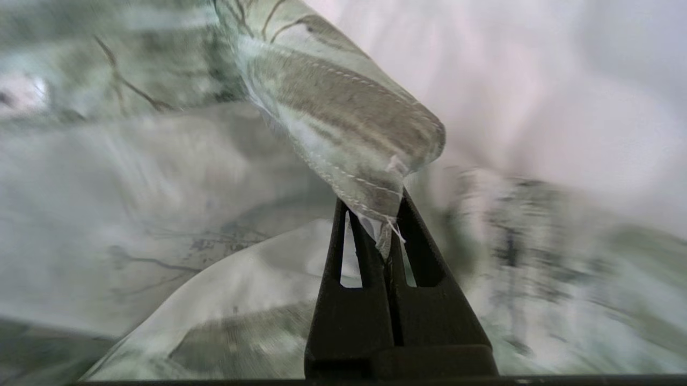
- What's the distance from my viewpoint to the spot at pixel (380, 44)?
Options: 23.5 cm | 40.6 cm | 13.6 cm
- 23.5 cm
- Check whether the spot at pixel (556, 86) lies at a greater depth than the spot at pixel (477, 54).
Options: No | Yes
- No
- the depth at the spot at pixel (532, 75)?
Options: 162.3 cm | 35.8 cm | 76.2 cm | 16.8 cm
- 16.8 cm
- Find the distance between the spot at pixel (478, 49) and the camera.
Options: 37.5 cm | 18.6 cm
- 18.6 cm
